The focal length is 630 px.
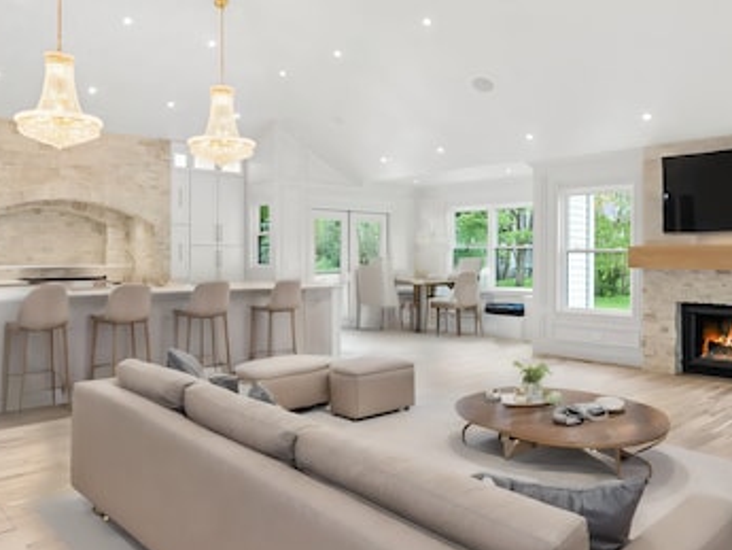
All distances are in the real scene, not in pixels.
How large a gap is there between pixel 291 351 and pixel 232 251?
9.96ft

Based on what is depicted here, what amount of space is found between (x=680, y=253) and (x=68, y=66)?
5.99 metres

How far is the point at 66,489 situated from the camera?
3495 mm

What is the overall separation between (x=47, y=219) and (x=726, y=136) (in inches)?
322

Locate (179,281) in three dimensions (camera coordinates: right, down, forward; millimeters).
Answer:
(-2686, 78, 8998)

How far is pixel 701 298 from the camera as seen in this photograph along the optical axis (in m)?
6.79

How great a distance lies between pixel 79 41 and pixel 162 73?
1.03 meters

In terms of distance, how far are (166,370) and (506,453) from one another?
220cm

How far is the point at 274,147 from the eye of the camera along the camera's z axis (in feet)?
30.6

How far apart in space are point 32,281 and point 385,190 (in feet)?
18.5

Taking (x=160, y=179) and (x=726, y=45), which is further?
(x=160, y=179)

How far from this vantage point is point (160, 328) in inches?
243

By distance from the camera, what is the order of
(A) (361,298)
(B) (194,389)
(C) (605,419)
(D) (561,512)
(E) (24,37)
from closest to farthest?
(D) (561,512) → (B) (194,389) → (C) (605,419) → (E) (24,37) → (A) (361,298)

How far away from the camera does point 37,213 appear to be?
8266 millimetres

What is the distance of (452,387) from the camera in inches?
243

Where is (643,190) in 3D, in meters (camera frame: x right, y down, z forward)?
(3.09, -0.96, 7.15)

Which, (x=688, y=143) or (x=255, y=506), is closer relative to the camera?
(x=255, y=506)

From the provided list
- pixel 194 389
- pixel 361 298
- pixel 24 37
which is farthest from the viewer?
pixel 361 298

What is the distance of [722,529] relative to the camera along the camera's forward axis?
1.68 metres

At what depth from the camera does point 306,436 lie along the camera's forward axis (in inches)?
80.2

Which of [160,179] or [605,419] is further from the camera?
[160,179]

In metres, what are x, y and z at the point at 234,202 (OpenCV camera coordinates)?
(-2.03, -1.12, 9.59)

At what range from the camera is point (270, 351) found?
7017mm
